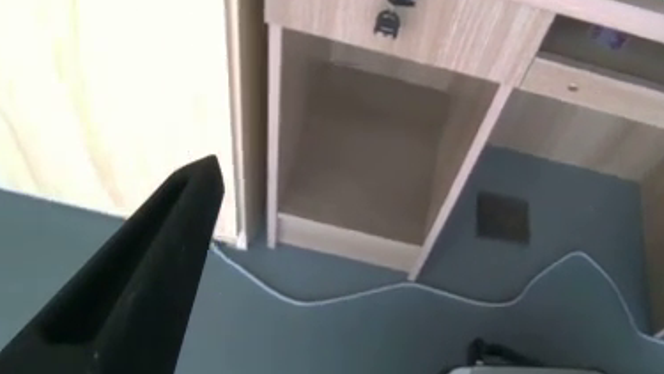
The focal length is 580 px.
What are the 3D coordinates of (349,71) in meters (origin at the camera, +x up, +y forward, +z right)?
(0.237, 1.215, 0.038)

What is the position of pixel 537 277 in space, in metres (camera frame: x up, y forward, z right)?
(-0.185, 1.138, 0.417)

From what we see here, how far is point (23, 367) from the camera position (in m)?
0.081

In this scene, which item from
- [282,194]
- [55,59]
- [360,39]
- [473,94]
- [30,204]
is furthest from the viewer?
[30,204]

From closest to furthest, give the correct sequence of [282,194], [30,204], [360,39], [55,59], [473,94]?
[360,39] < [55,59] < [473,94] < [282,194] < [30,204]

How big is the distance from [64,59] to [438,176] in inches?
24.17

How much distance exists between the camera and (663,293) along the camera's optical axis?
1084 millimetres

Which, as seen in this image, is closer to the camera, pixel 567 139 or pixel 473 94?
pixel 473 94

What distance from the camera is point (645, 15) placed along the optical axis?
52.5 cm

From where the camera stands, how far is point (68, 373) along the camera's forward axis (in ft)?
0.263

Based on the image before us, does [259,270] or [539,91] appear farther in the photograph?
[259,270]

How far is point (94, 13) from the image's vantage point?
2.231ft

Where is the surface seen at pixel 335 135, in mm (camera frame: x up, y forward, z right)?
(96, 1125, 8)

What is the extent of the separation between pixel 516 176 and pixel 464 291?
0.318m

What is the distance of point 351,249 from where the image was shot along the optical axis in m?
1.070

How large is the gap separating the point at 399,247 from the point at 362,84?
367 mm

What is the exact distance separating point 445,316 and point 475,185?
0.315 meters

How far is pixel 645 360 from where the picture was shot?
1064mm

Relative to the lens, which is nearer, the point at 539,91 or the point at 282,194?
the point at 539,91

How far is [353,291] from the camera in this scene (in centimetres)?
108.8

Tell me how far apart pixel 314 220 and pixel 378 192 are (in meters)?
0.133

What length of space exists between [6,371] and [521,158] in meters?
1.312

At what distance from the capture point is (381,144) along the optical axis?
1.129 m
